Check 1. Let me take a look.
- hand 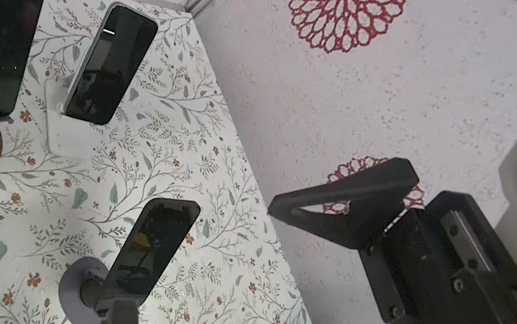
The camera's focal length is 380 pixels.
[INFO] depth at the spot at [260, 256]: 757 mm
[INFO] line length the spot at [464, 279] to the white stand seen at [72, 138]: 438 mm
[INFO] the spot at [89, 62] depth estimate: 412 mm
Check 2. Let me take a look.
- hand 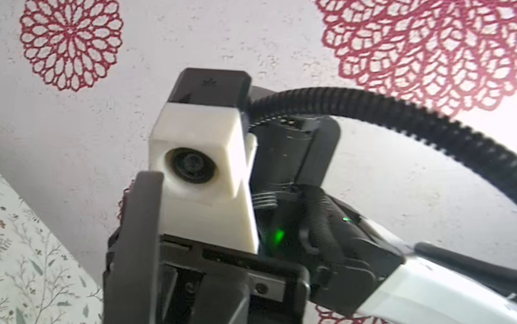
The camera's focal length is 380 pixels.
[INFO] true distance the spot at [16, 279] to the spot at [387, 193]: 629 mm
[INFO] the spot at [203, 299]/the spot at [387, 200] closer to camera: the spot at [203, 299]
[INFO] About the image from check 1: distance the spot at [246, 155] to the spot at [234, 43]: 244 mm
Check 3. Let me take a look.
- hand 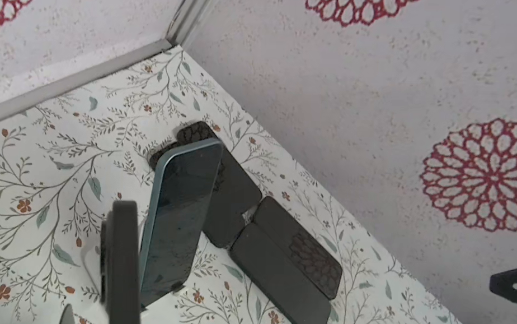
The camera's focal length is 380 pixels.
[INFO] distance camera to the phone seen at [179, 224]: 311 mm
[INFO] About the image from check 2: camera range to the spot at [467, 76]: 721 mm
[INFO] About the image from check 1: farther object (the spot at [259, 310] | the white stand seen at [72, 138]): the spot at [259, 310]
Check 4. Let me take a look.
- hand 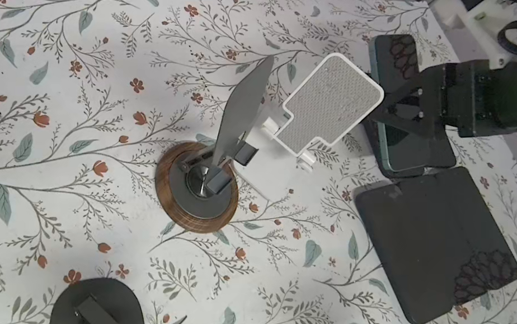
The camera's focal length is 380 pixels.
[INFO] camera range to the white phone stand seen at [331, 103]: 416 mm
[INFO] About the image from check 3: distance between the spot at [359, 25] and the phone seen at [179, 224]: 494 mm
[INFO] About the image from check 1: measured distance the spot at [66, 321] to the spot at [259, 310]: 383 mm
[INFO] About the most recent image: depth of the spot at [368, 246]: 507 mm
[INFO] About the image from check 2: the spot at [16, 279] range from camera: 476 mm
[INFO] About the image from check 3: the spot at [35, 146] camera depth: 388 mm
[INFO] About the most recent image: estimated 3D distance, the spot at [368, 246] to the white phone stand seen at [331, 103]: 181 mm
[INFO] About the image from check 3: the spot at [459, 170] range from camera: 728 mm
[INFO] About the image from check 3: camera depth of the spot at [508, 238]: 744 mm
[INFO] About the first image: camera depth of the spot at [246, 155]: 924 mm
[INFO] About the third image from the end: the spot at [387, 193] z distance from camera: 751 mm
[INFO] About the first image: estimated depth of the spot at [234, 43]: 910 mm
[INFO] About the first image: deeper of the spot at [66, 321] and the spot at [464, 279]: the spot at [66, 321]
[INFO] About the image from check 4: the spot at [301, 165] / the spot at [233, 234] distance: 136 mm
